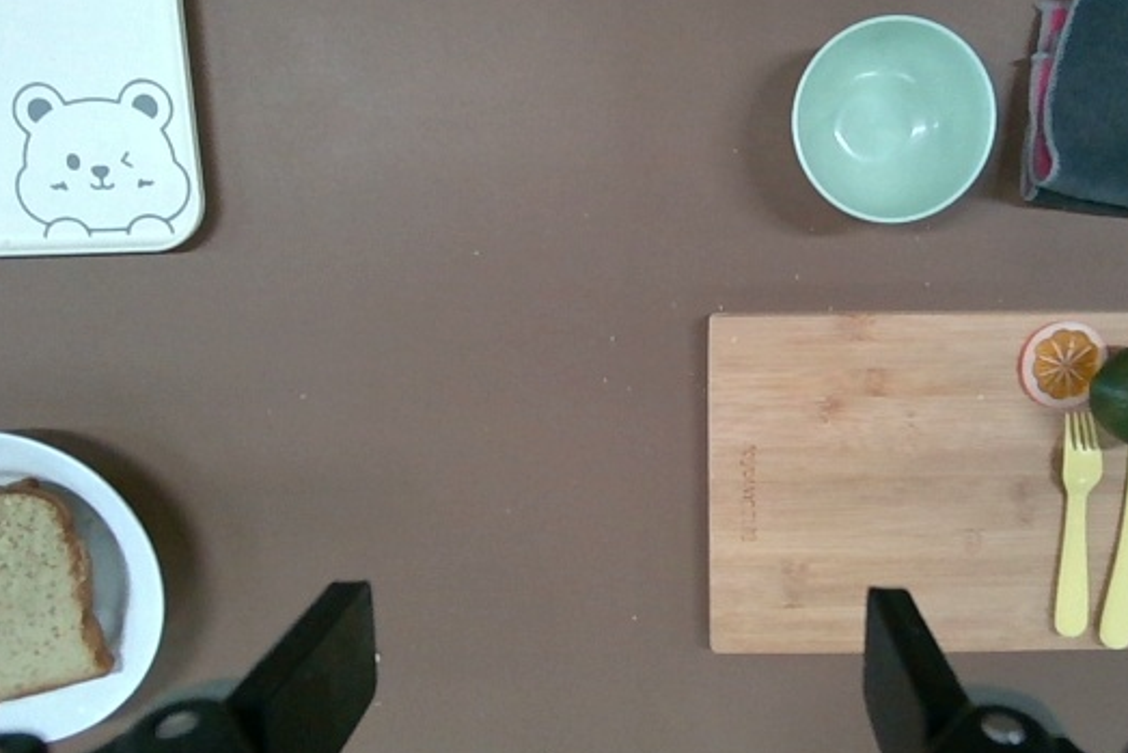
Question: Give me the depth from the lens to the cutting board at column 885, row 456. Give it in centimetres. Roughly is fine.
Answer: 56 cm

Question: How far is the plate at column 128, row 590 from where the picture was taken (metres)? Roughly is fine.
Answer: 0.57 m

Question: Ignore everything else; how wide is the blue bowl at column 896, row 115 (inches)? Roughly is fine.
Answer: 5 in

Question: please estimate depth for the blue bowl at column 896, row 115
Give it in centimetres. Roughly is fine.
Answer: 53 cm

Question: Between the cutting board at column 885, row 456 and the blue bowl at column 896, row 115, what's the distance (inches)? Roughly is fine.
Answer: 9 in

